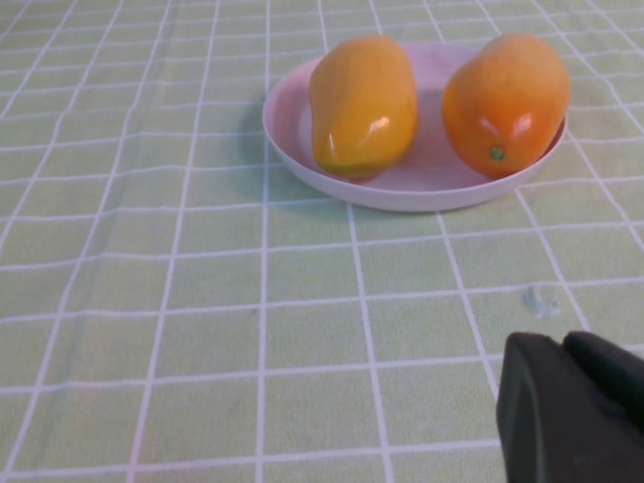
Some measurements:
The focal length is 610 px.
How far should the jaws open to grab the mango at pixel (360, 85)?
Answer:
6.0 centimetres.
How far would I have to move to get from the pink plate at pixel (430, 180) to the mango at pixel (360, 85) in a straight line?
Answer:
6.9 centimetres.
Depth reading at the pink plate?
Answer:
36.0 centimetres.
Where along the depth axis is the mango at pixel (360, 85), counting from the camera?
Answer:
34.1 centimetres.
